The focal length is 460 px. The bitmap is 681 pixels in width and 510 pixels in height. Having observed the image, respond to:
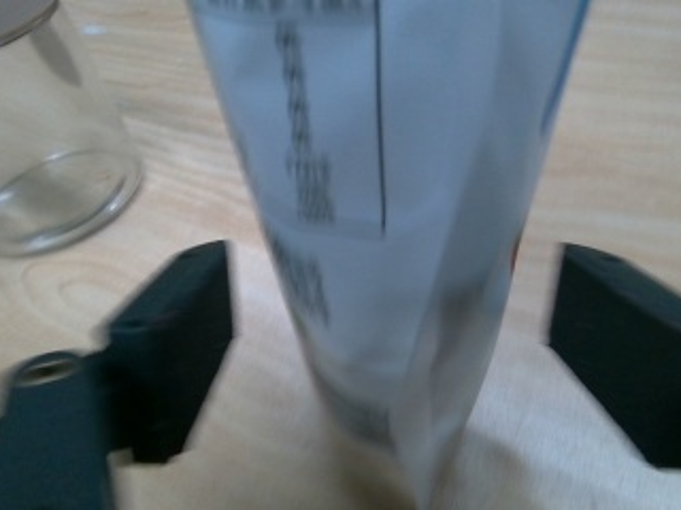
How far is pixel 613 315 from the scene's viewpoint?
0.246ft

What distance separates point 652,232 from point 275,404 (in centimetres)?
14.0

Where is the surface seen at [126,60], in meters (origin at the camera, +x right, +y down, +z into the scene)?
(-0.139, -0.127, 0.304)

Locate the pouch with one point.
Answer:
(392, 213)

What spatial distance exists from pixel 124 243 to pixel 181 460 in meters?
0.096

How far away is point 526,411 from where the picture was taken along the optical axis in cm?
12.2

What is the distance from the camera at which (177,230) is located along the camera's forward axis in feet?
0.613

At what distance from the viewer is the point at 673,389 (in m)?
0.064

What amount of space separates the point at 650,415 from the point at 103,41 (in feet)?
1.262

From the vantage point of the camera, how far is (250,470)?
4.74 inches

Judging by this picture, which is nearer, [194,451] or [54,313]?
[194,451]

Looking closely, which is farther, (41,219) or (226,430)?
(41,219)

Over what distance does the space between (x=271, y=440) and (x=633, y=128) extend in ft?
0.643

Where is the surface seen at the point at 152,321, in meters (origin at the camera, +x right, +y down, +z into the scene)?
(-0.026, 0.009, 0.064)

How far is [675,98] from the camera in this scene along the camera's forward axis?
21.0 cm

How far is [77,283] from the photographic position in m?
0.173

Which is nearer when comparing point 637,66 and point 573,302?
point 573,302

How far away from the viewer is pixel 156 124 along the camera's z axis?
24.6 centimetres
